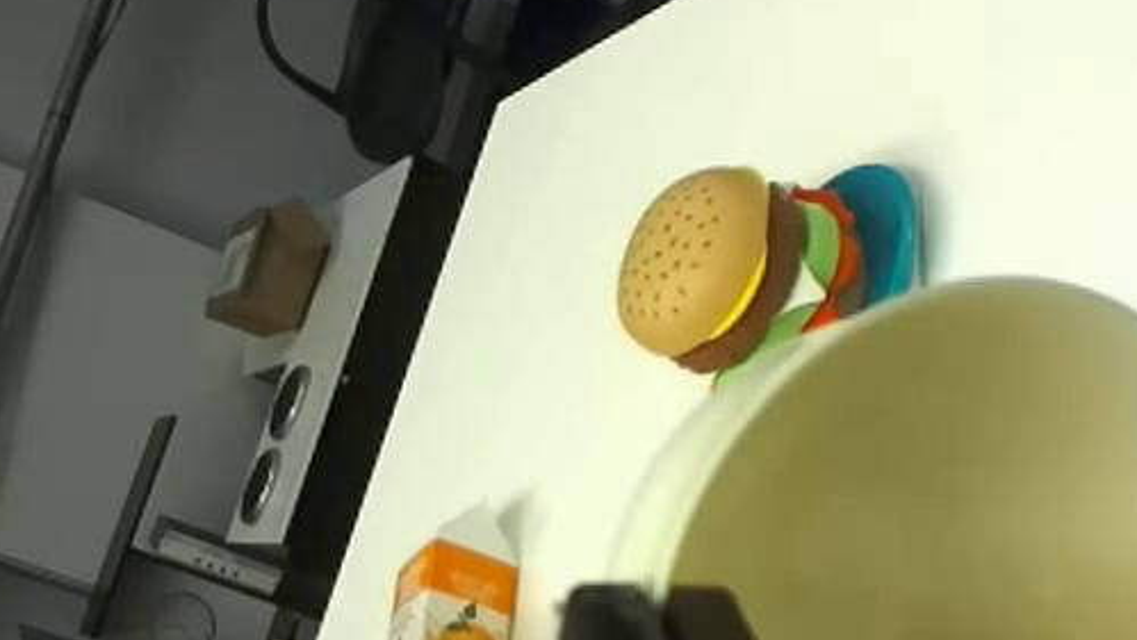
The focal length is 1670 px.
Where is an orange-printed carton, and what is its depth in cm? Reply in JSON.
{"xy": [452, 636], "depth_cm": 69.0}
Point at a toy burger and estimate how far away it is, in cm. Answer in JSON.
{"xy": [712, 267], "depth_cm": 53.2}
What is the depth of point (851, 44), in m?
0.62
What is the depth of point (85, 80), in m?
2.92
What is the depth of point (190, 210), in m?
2.99
